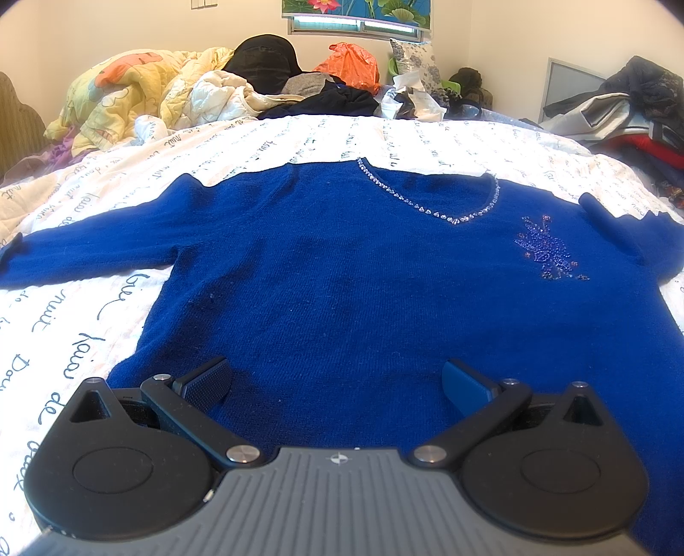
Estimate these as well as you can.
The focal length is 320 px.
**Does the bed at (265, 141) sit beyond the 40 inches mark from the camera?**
No

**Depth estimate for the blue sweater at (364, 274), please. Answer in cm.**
19.9

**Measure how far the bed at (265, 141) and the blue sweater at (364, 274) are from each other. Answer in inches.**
15.3

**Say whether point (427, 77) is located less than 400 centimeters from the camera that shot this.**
Yes

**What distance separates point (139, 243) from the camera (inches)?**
9.1

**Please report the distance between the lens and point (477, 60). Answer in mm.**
2150

